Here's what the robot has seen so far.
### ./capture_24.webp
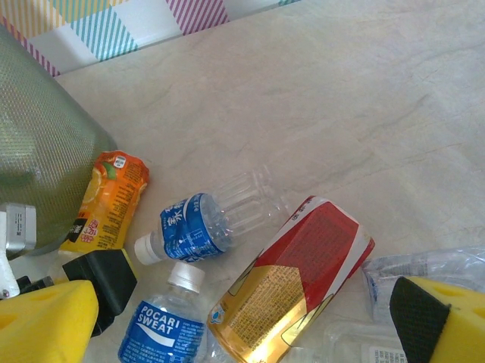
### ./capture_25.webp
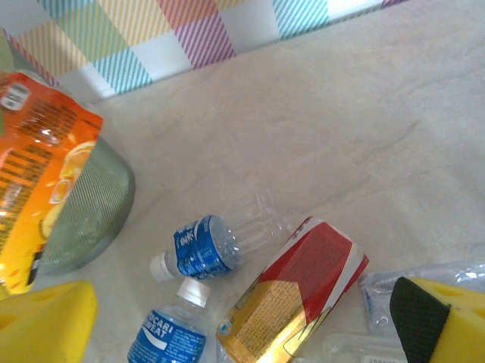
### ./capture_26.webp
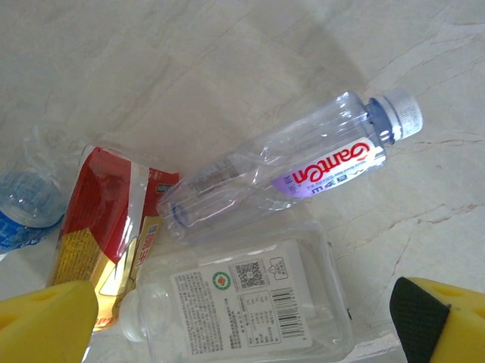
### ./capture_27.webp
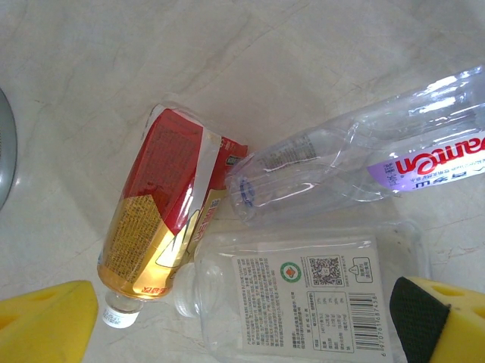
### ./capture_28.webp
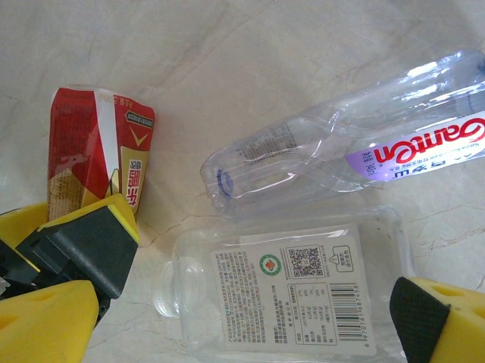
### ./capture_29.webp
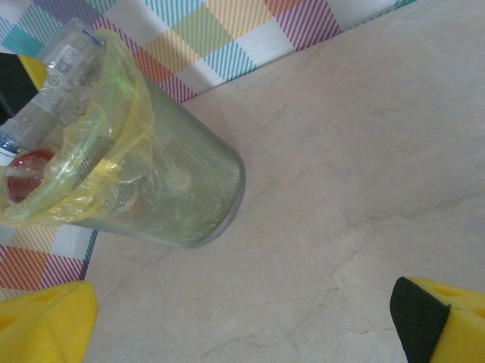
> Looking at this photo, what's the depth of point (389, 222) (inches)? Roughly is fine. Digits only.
14
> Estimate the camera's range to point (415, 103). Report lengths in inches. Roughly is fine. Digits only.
15
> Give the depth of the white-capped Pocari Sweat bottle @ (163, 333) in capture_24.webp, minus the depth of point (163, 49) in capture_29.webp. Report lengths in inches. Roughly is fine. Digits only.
-14
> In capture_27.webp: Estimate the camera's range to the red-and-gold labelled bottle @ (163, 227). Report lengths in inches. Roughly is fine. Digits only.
8
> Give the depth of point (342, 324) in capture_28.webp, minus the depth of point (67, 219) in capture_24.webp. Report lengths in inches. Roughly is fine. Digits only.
-8
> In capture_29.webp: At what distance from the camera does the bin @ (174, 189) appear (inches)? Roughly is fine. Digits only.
16
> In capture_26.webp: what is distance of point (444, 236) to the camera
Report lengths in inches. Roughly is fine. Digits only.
8
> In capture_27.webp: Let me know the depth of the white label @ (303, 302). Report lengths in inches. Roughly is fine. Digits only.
7
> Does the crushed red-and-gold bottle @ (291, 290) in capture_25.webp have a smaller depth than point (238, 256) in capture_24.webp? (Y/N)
Y
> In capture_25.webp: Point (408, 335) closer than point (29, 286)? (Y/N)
Y
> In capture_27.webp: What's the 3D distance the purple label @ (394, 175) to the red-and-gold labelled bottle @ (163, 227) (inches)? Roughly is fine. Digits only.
6
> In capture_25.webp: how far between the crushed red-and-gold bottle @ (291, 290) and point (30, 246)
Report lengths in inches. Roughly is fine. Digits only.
7
